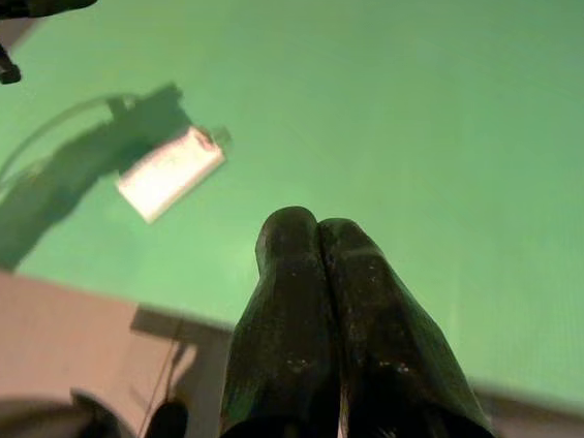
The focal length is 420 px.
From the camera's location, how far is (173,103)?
1.240 feet

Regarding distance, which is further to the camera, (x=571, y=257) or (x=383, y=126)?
(x=383, y=126)

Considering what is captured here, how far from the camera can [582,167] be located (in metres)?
0.26

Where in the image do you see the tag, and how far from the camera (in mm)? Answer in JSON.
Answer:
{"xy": [171, 173], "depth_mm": 328}

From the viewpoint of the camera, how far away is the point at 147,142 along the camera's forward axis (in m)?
0.36

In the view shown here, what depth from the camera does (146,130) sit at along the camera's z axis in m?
0.36

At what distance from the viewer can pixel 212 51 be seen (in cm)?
41.1

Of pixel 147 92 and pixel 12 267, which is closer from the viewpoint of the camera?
pixel 12 267

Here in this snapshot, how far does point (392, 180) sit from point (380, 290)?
0.23 meters

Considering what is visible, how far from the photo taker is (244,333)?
0.06 metres

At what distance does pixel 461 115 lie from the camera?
306 millimetres

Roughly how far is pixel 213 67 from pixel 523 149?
0.895 feet

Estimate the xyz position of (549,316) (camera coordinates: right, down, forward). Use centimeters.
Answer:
(13.5, 5.1, 22.4)

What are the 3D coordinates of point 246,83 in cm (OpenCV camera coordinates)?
(-4.0, -12.1, 37.3)

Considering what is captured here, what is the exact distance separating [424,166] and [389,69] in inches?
4.14

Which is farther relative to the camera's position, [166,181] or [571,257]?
[166,181]

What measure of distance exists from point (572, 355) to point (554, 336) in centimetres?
1.1

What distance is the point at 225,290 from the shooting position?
0.27 meters
